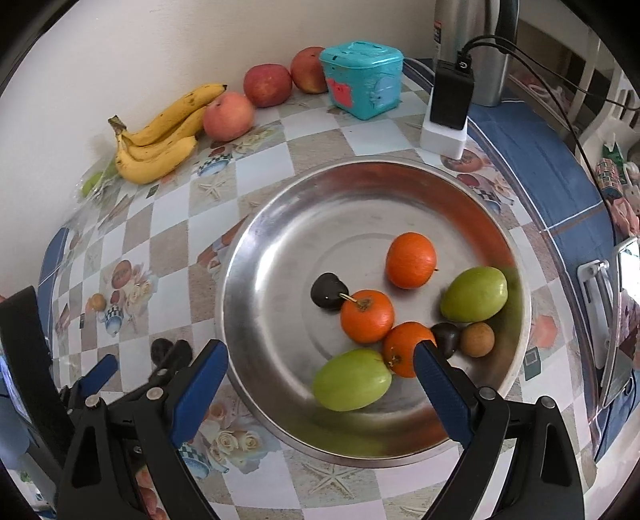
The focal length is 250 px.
**Distance from the charger at <452, 96> to the steel plate at <248, 248>? A rough figure will do. Reply in plain English.**
approx 23 cm

**Estimate the distance between the camera and the charger at <452, 96>. A rough figure will do. Reply in plain English.**
About 16 cm.

**Please report the distance between the lens and the spot at <153, 328>. A rough figure will do. Reply in plain English.**
It's about 22 cm away.

